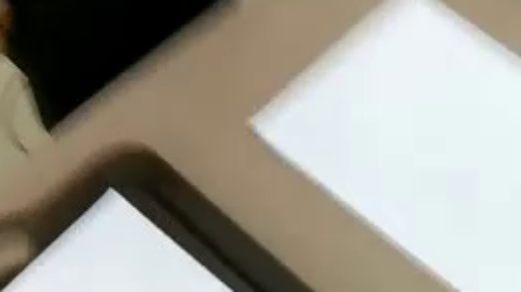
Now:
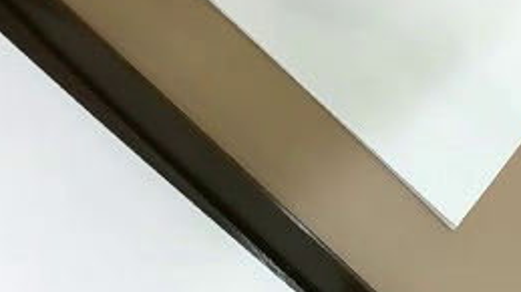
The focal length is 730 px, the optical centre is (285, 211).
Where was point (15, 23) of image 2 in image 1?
[162, 214]
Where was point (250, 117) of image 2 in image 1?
[374, 289]
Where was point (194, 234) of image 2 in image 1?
out of view
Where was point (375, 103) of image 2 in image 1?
[486, 266]
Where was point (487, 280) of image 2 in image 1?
out of view
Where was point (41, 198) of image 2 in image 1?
out of view
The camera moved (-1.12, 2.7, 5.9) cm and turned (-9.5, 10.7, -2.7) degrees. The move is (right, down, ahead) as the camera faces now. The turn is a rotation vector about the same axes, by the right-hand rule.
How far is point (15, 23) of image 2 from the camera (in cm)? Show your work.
In image 1: (162, 214)
Lens distortion: too large to triangulate
Estimated depth ~ 39.9 cm
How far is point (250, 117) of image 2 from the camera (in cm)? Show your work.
In image 1: (374, 289)
Lens distortion: small
Corrected for the turn = (374, 289) rotated by (9.5, -10.7, 2.7) degrees = (236, 168)
Parallax in y = 168 - 117 = 51 px
Pixels from centre = 168 - 211 = -43 px
Depth = (focal length * move down - pixels from centre * move ahead) / parallax = (730 * 2.7 - (-43) * 5.9) / 51 = (1971 - (-253.7)) / 51 = 2224.7 / 51 = 43.6 cm
